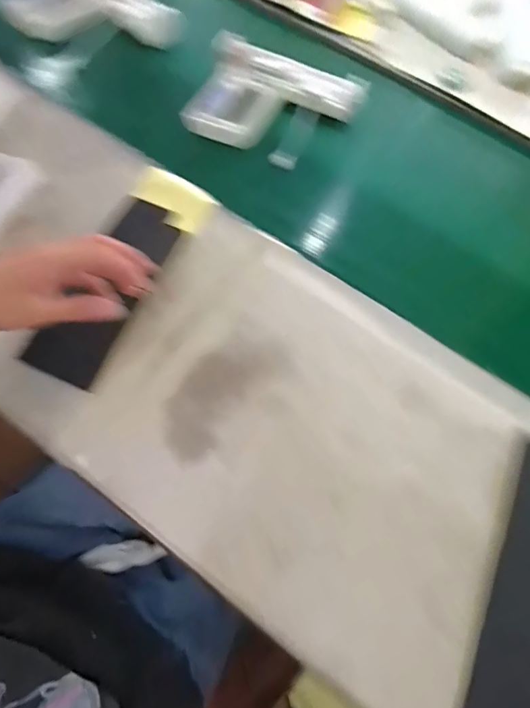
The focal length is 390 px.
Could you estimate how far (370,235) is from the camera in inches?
25.35

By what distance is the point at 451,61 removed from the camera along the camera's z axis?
2.047 feet

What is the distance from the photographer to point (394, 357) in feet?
1.445

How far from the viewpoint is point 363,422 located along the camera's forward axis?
43.6cm

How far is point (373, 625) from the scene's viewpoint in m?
0.364

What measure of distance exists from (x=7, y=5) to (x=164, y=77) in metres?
0.241

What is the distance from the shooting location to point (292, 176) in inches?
22.45

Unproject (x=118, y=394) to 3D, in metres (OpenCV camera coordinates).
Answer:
(-0.155, 0.042, 0.419)

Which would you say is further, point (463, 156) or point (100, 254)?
point (463, 156)

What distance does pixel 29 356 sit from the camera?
1.413ft

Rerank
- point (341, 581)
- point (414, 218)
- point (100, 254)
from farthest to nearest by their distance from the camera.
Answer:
1. point (414, 218)
2. point (341, 581)
3. point (100, 254)

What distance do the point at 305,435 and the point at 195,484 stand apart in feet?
0.422

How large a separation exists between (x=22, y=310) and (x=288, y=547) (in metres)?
0.335

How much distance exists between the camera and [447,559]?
371 millimetres

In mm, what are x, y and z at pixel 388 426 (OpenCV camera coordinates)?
(137, 79, 431)

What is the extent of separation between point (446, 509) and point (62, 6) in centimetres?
89.4

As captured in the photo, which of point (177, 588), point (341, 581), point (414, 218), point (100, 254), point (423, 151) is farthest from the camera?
point (414, 218)

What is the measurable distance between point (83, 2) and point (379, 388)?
75.2cm

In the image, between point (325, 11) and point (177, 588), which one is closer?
point (177, 588)

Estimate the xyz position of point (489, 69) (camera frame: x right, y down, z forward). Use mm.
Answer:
(364, -460, 602)

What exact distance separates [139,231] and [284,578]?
1.403ft

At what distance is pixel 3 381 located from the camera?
41.5 cm

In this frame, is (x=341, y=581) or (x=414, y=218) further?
(x=414, y=218)
